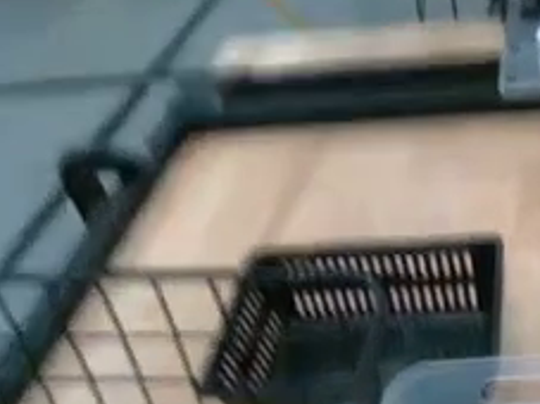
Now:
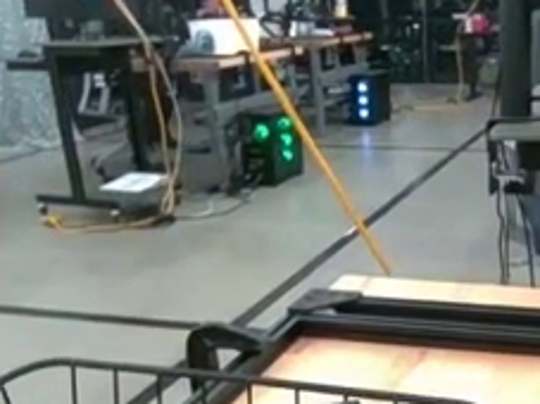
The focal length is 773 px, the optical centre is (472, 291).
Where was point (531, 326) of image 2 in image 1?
[447, 81]
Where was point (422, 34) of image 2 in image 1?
out of view
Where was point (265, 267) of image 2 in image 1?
out of view
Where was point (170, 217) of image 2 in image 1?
out of view
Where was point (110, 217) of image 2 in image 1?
out of view
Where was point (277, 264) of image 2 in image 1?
out of view
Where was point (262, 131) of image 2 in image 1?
out of view
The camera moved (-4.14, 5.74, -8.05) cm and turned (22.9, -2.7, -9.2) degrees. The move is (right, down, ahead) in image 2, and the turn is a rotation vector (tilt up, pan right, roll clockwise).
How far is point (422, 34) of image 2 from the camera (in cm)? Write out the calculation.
In image 1: out of view, so can't triangulate
Depth by eye ≈ 556.4 cm
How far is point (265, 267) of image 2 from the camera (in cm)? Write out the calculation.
In image 1: out of view, so can't triangulate
Depth by eye ≈ 340.4 cm
